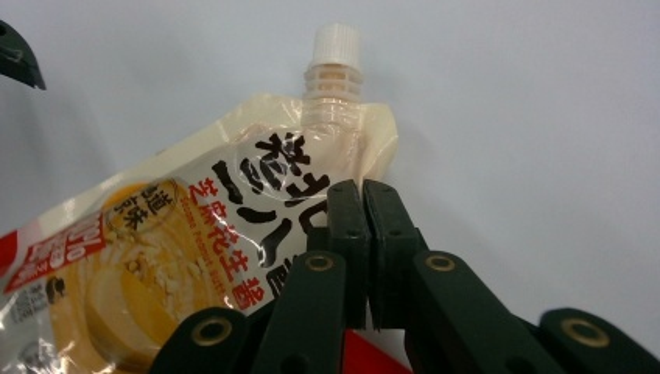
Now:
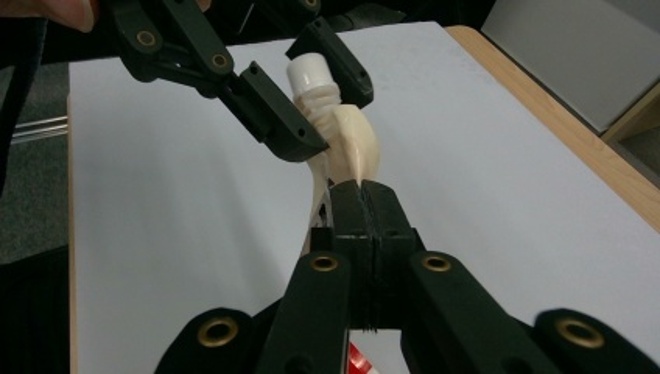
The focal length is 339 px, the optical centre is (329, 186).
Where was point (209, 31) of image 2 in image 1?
moved
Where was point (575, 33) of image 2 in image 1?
out of view
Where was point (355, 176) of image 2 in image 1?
moved
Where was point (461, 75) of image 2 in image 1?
out of view
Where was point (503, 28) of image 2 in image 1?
out of view
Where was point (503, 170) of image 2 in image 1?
out of view
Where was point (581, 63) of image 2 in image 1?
out of view
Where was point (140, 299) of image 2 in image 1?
out of view
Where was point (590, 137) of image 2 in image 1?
out of view
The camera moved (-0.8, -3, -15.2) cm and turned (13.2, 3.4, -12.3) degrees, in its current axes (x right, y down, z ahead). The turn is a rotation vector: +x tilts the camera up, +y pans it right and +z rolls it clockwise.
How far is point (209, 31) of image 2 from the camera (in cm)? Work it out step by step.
Same point in image 1: it moved, so can't triangulate
Depth by eye ≈ 11.5 cm
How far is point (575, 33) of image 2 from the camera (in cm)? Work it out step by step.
Same point in image 1: out of view, so can't triangulate
Depth by eye ≈ 122.3 cm
